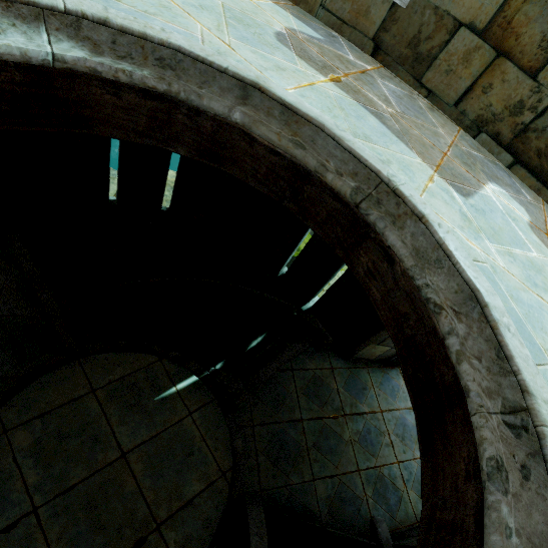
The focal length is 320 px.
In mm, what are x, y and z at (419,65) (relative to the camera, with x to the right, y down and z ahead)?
(1755, -2492, 3912)

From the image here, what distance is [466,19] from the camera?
3.50 metres

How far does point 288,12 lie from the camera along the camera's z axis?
3.65 meters

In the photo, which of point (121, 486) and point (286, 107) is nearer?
point (286, 107)

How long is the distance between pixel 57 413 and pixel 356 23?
627cm

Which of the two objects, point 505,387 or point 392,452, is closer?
point 505,387

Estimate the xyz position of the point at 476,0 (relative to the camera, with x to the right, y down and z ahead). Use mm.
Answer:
(2108, -2828, 3388)

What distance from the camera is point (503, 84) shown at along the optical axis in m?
3.54

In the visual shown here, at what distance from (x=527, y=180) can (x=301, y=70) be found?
293 cm

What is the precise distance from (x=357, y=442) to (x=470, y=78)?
5.82 metres

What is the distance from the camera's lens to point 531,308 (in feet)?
6.49

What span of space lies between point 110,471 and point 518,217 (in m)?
5.56

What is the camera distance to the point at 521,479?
4.08 feet

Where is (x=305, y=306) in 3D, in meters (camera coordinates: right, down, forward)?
(0.70, 0.73, 7.07)

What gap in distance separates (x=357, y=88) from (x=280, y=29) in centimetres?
93

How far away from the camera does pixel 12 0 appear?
5.17ft

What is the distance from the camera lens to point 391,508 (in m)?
5.31

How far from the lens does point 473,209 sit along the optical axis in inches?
100

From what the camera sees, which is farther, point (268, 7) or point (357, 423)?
point (357, 423)

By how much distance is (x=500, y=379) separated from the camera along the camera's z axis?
1.52 m

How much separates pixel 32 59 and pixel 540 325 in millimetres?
3167

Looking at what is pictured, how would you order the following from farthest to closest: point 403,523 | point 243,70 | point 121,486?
point 403,523 → point 121,486 → point 243,70

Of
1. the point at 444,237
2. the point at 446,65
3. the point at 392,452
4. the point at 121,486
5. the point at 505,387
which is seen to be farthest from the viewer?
the point at 392,452
